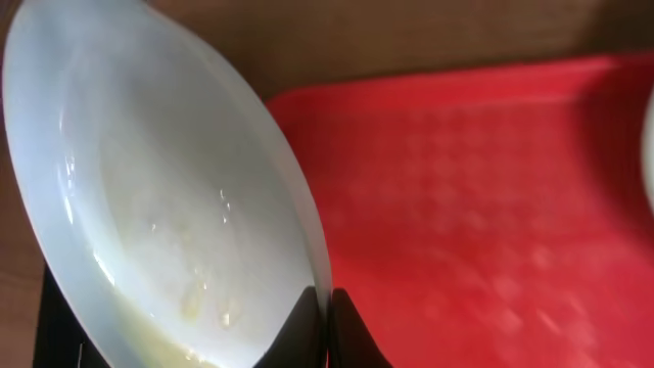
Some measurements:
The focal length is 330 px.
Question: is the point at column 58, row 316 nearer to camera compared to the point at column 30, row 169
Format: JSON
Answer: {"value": false}

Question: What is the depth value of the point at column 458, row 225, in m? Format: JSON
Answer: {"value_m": 0.202}

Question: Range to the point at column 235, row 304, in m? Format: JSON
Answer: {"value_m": 0.124}

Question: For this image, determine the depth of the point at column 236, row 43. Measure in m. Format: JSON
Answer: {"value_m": 0.291}

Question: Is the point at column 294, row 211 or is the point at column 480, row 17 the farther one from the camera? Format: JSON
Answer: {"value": "point at column 480, row 17"}

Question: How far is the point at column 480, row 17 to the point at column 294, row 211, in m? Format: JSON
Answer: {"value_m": 0.196}

